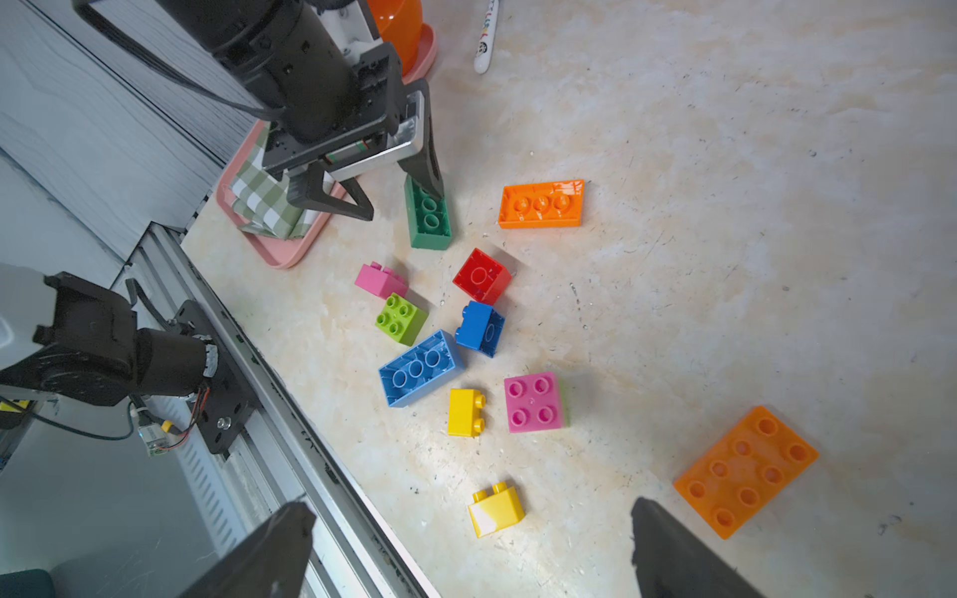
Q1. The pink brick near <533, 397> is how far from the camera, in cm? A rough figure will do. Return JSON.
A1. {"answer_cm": 20}

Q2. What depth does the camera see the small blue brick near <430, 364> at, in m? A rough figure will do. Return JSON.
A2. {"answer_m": 0.26}

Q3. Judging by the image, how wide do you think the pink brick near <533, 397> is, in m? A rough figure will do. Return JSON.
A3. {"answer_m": 0.03}

